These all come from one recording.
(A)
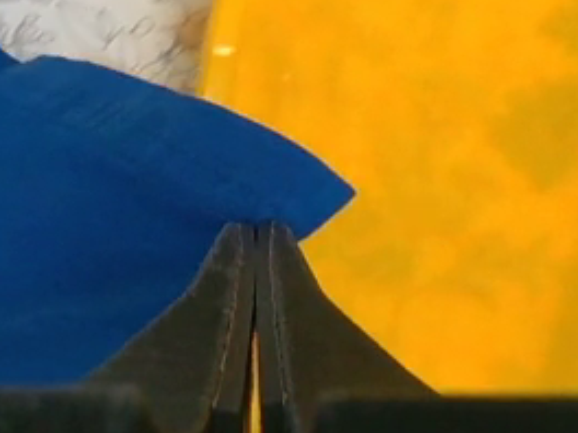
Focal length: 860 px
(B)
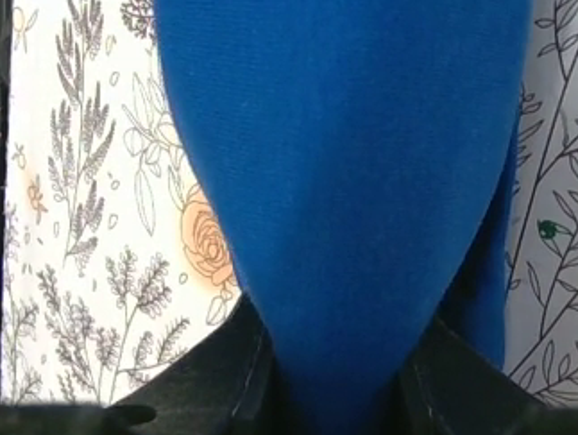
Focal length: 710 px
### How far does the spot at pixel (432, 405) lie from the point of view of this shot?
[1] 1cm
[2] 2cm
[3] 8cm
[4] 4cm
[3] 8cm

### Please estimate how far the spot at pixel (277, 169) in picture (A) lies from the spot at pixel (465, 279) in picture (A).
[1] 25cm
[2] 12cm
[1] 25cm

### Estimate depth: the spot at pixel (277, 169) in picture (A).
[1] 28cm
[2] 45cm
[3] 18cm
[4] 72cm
[3] 18cm

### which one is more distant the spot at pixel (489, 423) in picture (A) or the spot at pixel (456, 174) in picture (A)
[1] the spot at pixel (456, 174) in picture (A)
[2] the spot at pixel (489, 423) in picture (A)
[1] the spot at pixel (456, 174) in picture (A)

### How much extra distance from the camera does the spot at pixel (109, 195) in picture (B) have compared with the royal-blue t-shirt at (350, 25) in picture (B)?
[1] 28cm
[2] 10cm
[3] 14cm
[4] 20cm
[3] 14cm

